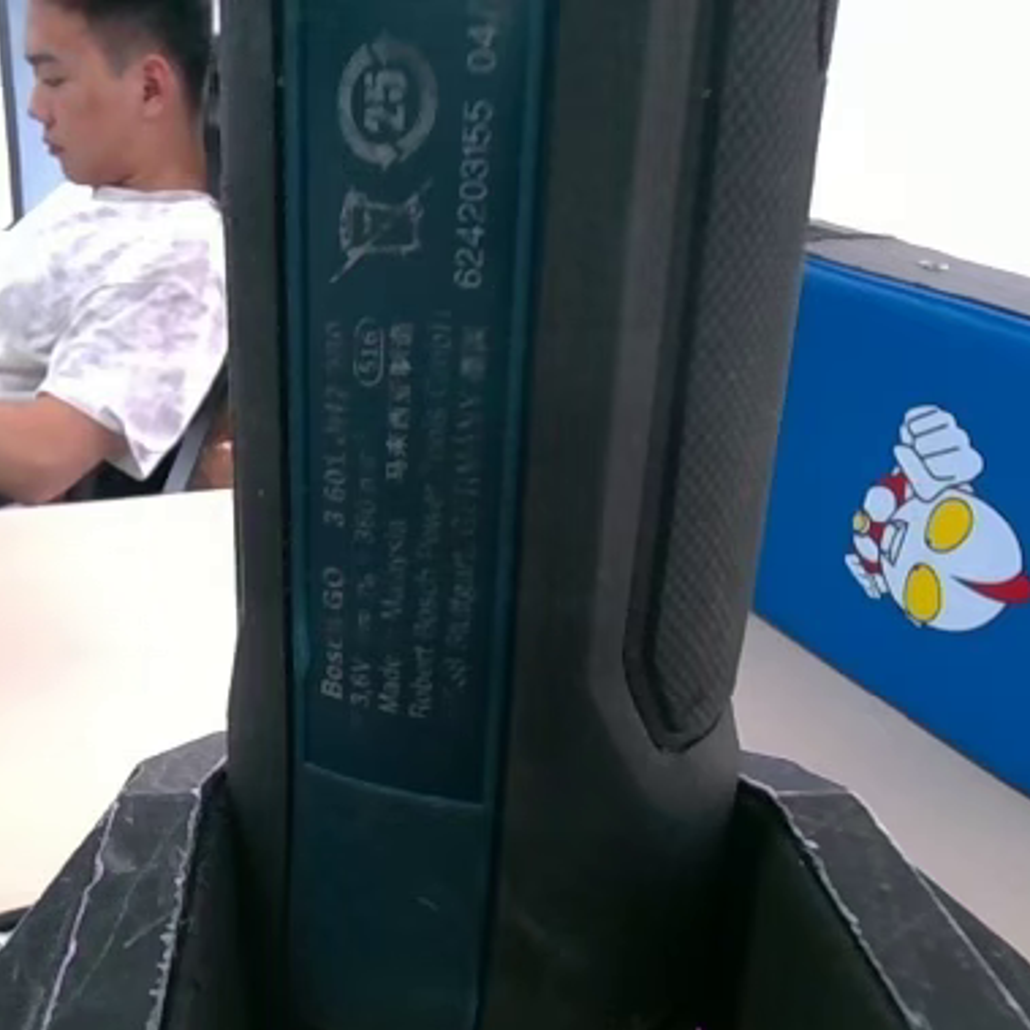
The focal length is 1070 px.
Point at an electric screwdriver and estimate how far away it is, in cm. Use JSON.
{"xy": [515, 216], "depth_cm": 5.6}
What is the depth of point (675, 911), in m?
0.07
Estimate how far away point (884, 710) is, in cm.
53.6
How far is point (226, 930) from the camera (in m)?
0.07
